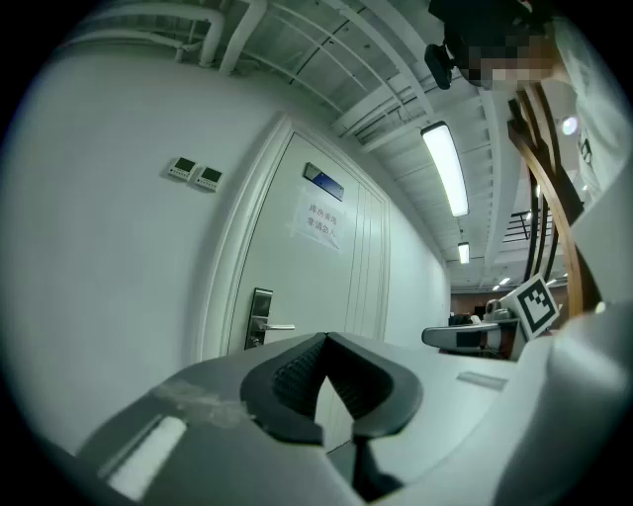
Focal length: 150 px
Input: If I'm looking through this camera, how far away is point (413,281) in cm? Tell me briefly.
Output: That's 142.1 cm.
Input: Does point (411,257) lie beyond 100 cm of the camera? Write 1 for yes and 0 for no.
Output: 1
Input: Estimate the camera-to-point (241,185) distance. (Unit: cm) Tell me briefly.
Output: Its depth is about 49.4 cm.
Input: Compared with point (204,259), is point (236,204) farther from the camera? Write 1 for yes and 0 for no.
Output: 1
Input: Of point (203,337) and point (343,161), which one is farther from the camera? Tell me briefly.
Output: Point (343,161).
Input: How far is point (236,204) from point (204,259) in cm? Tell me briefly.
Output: About 22.1 cm, straight-line.
